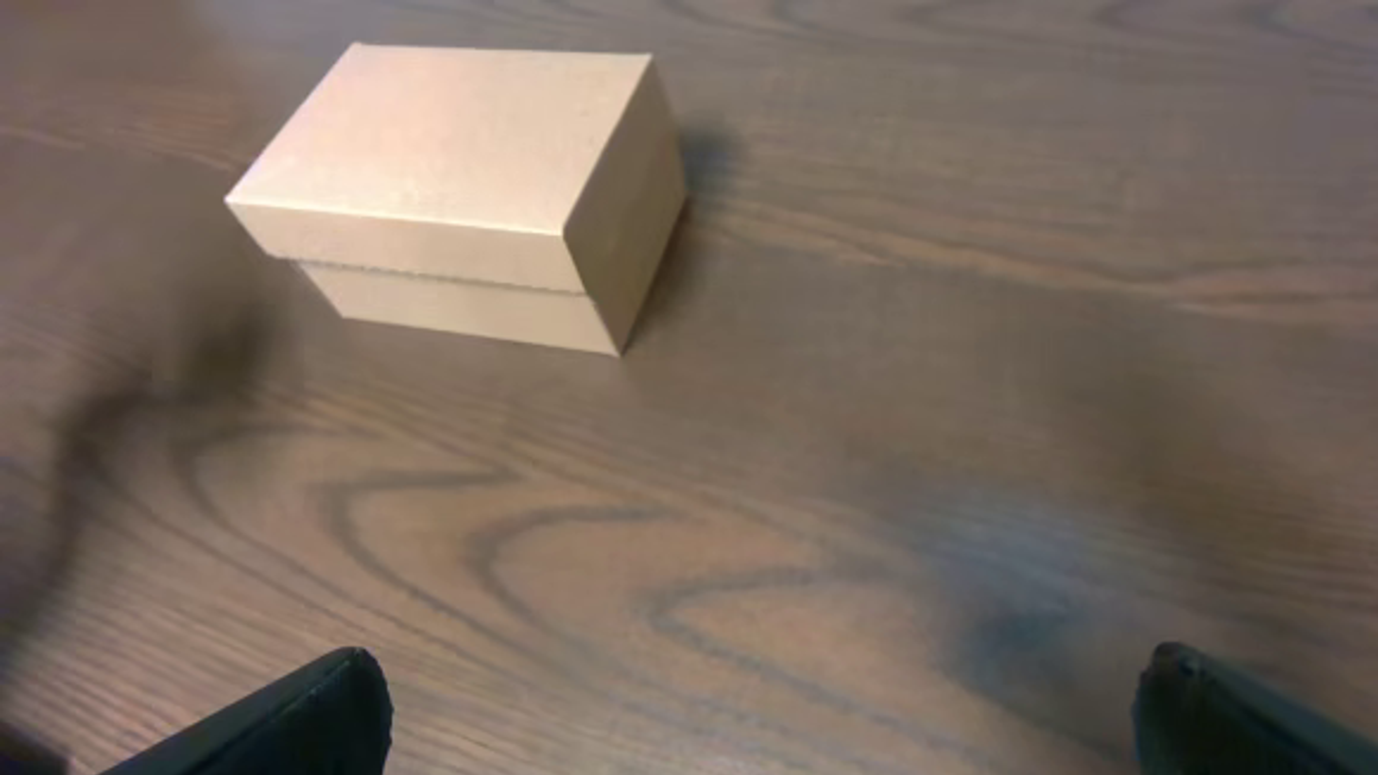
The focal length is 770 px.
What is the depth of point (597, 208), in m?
0.375
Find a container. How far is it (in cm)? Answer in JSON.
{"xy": [464, 191], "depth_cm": 36.9}
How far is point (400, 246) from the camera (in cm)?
38.6
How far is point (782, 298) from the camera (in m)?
0.441
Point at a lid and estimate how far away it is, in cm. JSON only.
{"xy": [454, 143], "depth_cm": 38.9}
